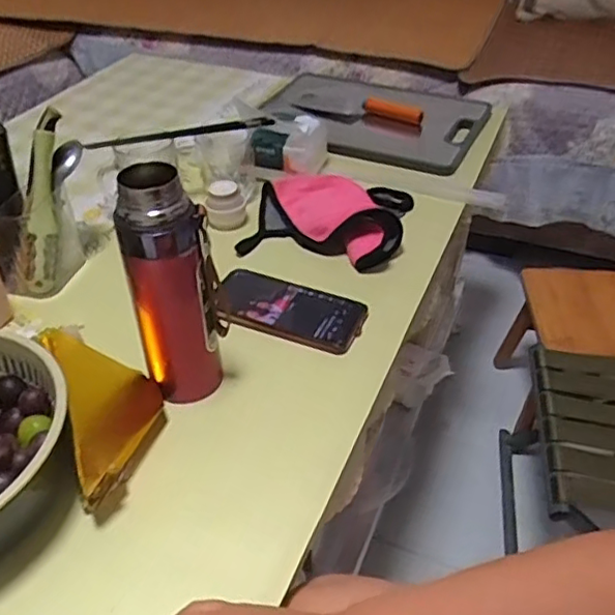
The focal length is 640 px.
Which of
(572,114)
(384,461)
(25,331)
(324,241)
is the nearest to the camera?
(25,331)

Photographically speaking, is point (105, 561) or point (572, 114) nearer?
point (105, 561)

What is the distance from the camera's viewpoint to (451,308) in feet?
4.255

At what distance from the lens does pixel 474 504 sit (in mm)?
1084

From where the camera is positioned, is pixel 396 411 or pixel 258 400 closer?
pixel 258 400

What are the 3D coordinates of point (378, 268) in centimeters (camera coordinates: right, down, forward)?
(8.2, -4.5, 73.4)

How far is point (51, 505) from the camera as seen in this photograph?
0.496m

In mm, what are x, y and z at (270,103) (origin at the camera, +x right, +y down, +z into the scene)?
(-69, -384, 1196)

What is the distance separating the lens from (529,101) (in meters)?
1.293

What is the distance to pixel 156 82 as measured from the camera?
1.244 m

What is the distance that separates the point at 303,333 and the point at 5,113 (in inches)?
51.96

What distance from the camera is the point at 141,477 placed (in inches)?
20.92

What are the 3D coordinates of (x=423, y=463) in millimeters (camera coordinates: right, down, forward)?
(199, 266, 1086)

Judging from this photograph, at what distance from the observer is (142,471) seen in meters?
0.536

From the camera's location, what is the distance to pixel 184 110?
115.3 centimetres

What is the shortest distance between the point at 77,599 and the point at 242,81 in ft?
3.193

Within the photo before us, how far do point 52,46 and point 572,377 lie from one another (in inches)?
62.15

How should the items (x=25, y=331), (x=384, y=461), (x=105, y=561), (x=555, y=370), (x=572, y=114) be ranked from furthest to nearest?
(x=572, y=114) → (x=384, y=461) → (x=555, y=370) → (x=25, y=331) → (x=105, y=561)

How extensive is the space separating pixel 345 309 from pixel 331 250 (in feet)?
0.365

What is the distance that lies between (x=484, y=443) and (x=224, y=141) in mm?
682

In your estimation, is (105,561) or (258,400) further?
(258,400)

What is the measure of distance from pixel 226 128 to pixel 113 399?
417mm

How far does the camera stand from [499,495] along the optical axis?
3.570ft
